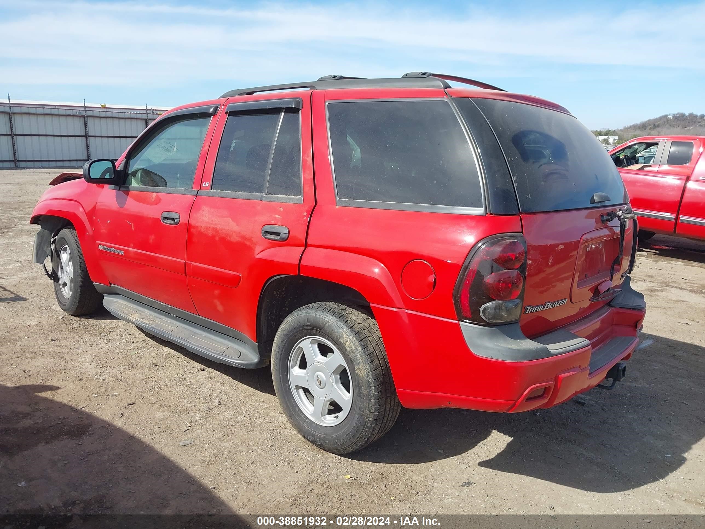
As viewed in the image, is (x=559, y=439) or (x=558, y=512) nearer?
(x=558, y=512)

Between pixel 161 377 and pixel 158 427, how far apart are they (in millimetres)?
741

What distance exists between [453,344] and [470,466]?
89 centimetres

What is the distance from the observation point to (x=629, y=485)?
2822 mm

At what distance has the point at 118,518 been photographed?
2.47 m

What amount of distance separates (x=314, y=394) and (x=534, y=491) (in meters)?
1.24

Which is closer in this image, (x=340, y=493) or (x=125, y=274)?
(x=340, y=493)

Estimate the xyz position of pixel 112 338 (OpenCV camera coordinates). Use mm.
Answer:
(-2025, 623, 4641)

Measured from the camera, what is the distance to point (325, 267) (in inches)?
111

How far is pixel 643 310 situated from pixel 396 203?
1.76m

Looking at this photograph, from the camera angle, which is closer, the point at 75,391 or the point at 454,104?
the point at 454,104

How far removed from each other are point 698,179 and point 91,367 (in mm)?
8421

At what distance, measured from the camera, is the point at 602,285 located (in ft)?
10.0

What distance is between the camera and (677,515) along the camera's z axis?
102 inches

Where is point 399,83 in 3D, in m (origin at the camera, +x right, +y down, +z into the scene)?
(0.25, -0.96, 2.91)

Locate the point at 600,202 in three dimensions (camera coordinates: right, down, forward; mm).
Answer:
(1353, -339, 3002)

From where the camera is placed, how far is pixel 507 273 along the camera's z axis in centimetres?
243

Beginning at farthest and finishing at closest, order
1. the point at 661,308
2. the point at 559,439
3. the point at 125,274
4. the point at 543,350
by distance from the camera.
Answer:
the point at 661,308 > the point at 125,274 > the point at 559,439 > the point at 543,350

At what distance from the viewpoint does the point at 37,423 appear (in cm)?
325

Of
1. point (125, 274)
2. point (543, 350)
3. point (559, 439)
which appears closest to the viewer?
point (543, 350)

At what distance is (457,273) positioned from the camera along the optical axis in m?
2.44

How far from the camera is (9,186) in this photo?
17844mm

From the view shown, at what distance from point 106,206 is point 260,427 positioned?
90.2 inches
